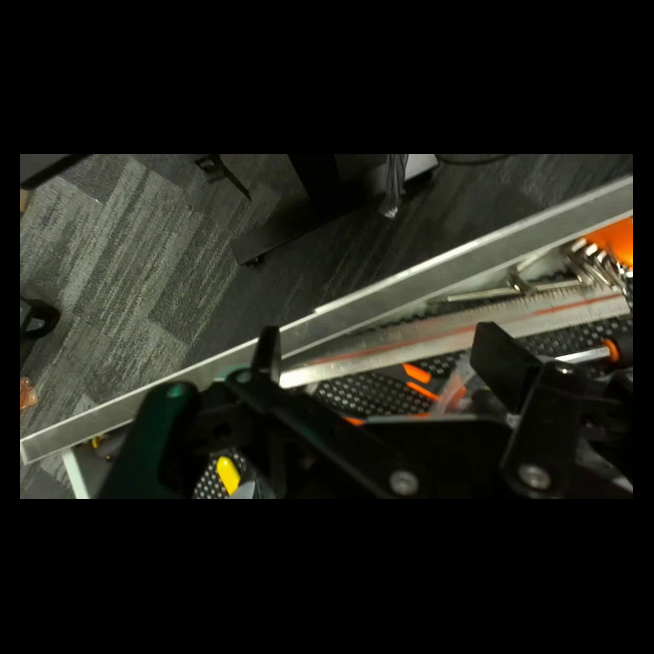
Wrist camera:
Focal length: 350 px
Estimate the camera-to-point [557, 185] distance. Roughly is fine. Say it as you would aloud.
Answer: one hundred thirteen centimetres
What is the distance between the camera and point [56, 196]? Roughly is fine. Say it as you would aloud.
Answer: one hundred thirty-nine centimetres
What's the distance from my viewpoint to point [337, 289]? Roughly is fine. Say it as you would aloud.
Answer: one hundred twenty-three centimetres
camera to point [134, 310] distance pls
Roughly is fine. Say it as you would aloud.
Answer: one hundred thirty-two centimetres
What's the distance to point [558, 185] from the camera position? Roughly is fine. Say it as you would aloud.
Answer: one hundred twelve centimetres
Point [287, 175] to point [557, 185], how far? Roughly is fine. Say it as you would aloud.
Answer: eighty-nine centimetres
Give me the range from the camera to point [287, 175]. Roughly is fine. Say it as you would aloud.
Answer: one hundred twenty-three centimetres
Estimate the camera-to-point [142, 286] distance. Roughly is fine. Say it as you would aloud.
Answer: one hundred thirty-two centimetres
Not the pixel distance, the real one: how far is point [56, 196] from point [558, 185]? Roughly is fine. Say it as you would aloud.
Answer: one hundred eighty-three centimetres
